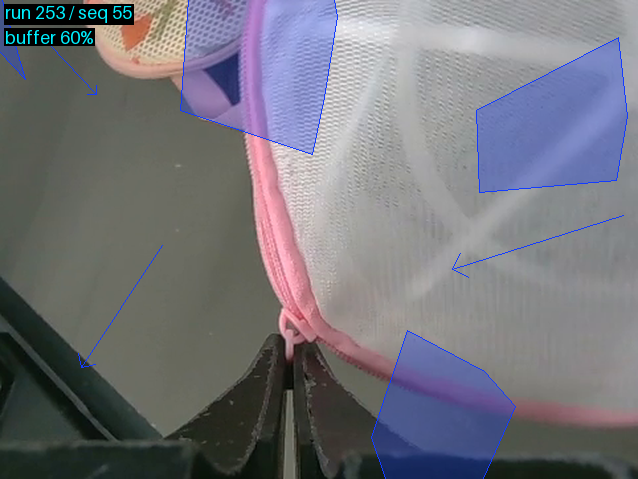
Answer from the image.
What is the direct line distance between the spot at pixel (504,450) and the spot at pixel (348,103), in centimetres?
16.0 centimetres.
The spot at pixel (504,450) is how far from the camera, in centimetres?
20.5 centimetres.
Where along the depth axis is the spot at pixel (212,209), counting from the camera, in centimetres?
29.8 centimetres.
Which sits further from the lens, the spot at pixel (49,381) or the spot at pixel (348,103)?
The spot at pixel (49,381).
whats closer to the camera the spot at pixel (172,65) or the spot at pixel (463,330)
The spot at pixel (463,330).
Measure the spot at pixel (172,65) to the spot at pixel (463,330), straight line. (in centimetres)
21.6 centimetres.
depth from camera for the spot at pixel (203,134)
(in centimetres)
31.1 centimetres.
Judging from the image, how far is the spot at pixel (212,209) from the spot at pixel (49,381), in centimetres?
18.7 centimetres.
